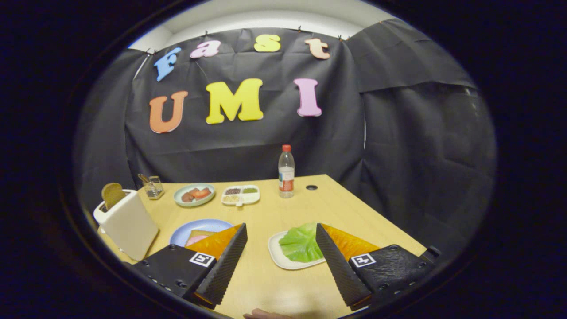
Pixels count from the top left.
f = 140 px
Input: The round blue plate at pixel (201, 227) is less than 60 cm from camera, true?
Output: yes
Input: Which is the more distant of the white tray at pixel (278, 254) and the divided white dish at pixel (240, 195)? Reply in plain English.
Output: Of the white tray at pixel (278, 254) and the divided white dish at pixel (240, 195), the one farther from the camera is the divided white dish.
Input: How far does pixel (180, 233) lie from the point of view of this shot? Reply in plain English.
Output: The range from the camera to pixel (180, 233) is 26.9 cm.
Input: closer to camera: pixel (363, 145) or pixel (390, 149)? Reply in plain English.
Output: The nearer to the camera, of pixel (363, 145) and pixel (390, 149), is pixel (390, 149).
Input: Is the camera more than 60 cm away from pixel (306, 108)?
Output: yes
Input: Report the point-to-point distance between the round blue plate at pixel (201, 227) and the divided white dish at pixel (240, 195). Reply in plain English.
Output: The round blue plate at pixel (201, 227) and the divided white dish at pixel (240, 195) are 24.9 cm apart.
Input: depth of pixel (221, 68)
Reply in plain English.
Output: Pixel (221, 68) appears at a camera distance of 66.1 cm.
